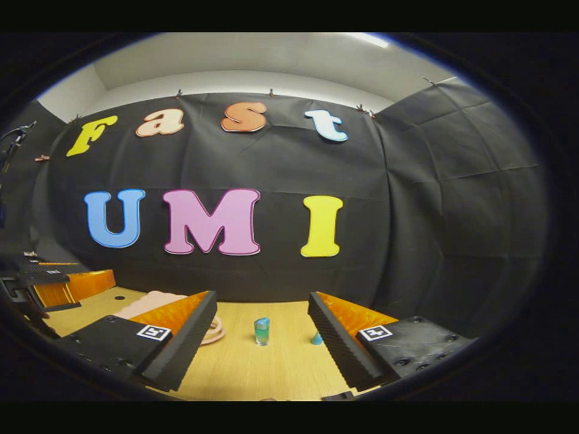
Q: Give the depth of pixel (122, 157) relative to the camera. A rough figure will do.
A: 487 mm
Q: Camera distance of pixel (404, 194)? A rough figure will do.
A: 754 mm
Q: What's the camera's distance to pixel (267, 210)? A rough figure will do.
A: 655 mm
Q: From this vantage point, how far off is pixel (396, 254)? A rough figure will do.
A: 751 mm
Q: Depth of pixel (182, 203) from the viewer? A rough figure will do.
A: 576 mm
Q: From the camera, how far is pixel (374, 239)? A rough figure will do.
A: 775 mm
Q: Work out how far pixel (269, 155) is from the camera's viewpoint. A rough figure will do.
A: 659 mm
